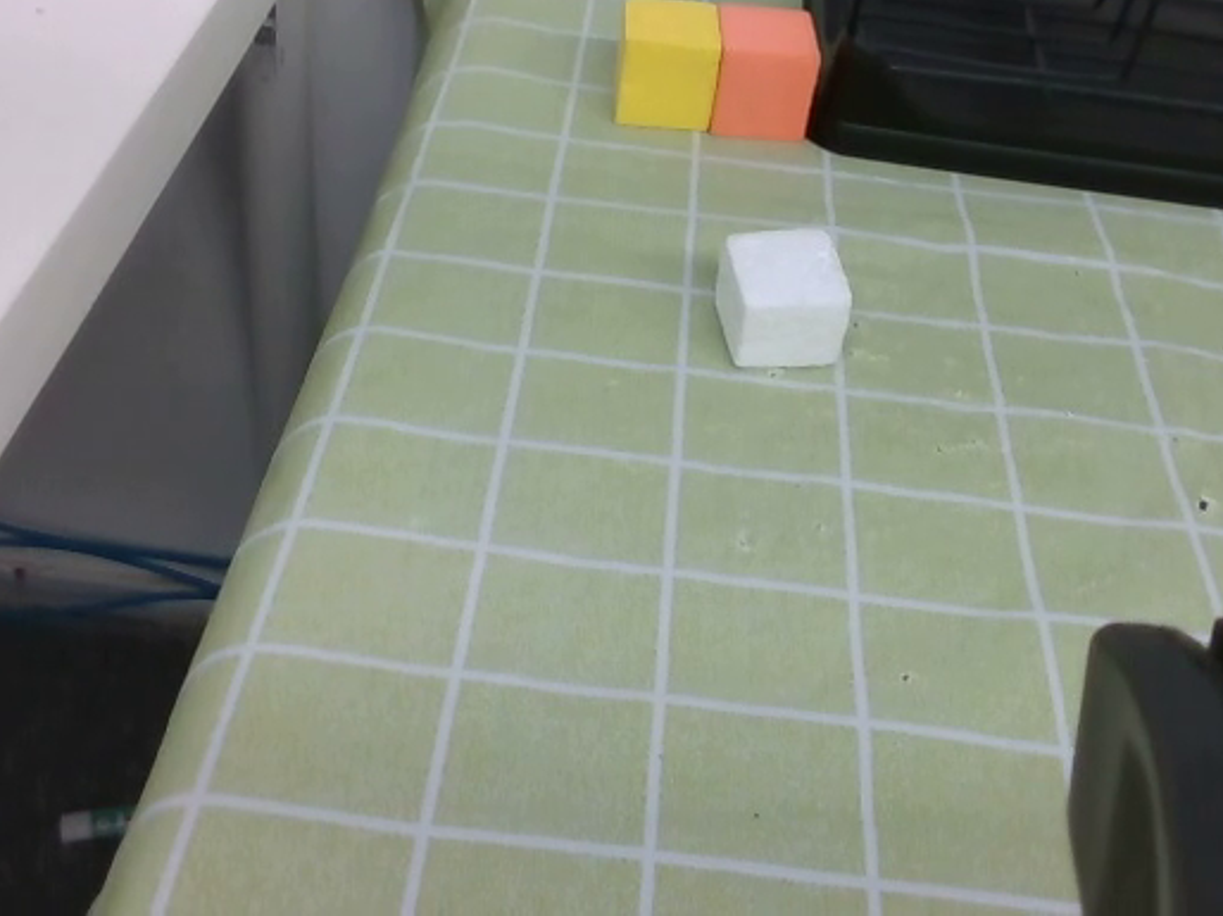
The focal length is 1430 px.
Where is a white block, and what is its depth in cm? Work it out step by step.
Position in the image: (779, 296)
Edge pixels: (780, 232), (787, 365)
Size in pixels = sqrt((787 - 780)**2 + (365 - 232)**2) = 133 px
Physical size ~ 4.1 cm
Distance from the camera = focal length * physical size / size in pixels = 1430 * 4.1 / 133 = 44.1 cm
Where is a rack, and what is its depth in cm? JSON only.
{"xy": [1007, 46], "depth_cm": 56.4}
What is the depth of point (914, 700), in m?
0.342
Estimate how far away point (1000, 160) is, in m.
0.522
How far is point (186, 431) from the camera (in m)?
1.014
